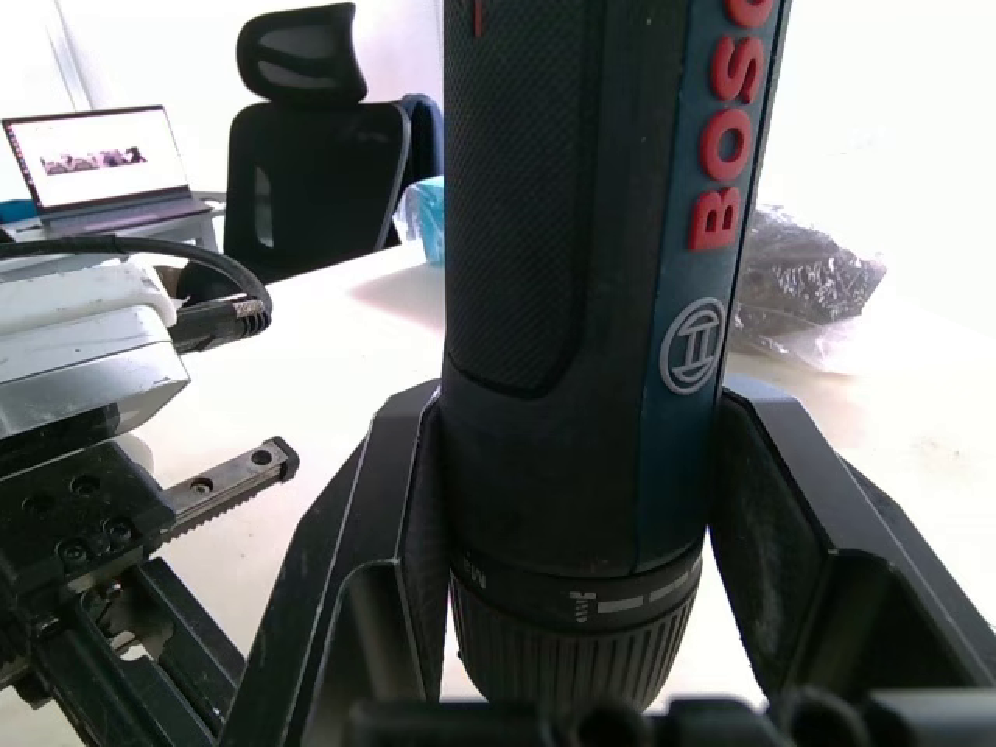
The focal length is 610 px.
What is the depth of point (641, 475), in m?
0.071
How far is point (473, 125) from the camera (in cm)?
6.4
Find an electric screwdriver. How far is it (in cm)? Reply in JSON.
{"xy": [607, 120], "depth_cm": 5.8}
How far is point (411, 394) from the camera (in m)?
0.085
